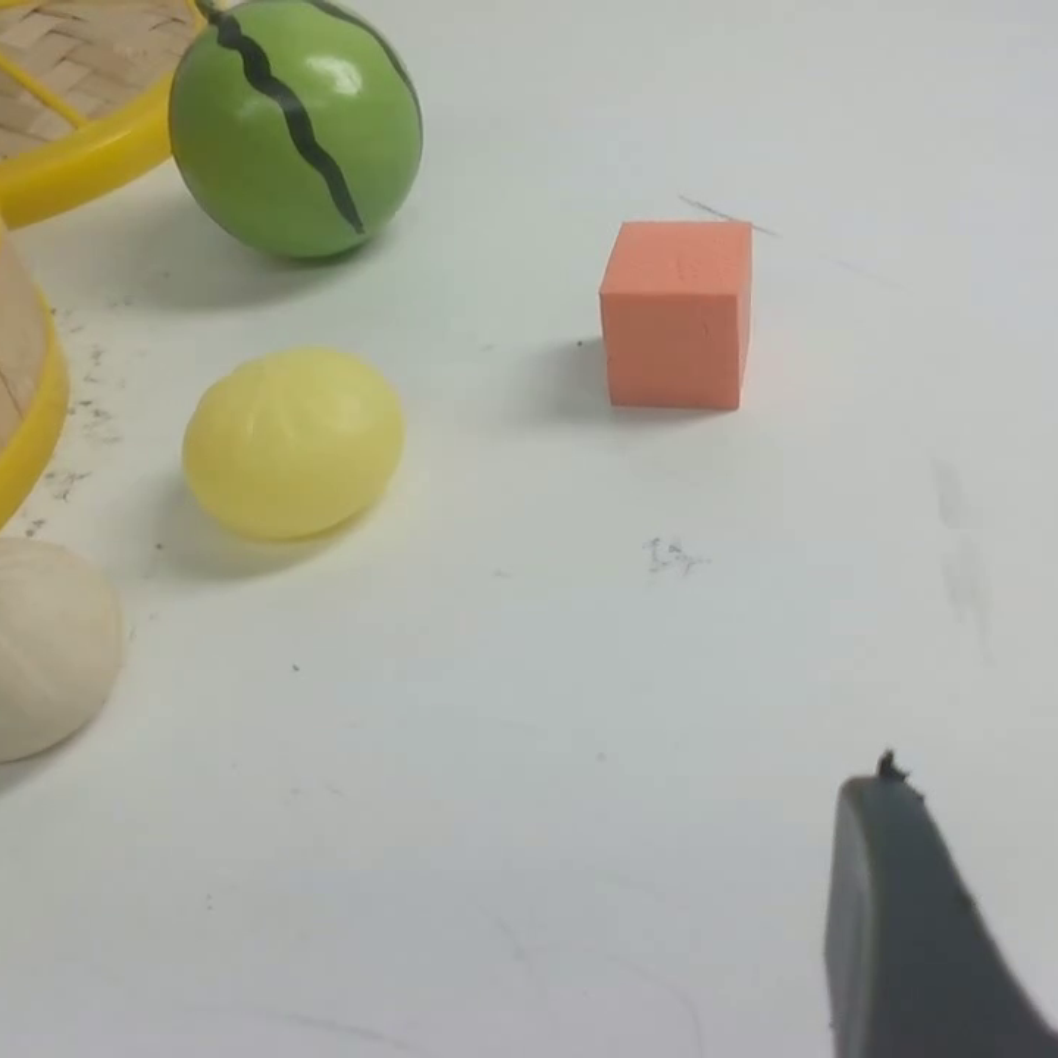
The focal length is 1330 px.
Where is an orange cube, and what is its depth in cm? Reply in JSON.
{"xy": [676, 284], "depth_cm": 31.7}
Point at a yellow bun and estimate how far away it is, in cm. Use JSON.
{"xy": [297, 423], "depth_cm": 30.5}
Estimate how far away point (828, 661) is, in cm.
27.3
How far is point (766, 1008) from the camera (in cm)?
22.3
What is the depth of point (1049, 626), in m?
0.27
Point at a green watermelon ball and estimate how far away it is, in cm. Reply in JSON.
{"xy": [297, 127], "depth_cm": 36.7}
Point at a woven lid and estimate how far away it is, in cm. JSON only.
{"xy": [43, 75], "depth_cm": 48.8}
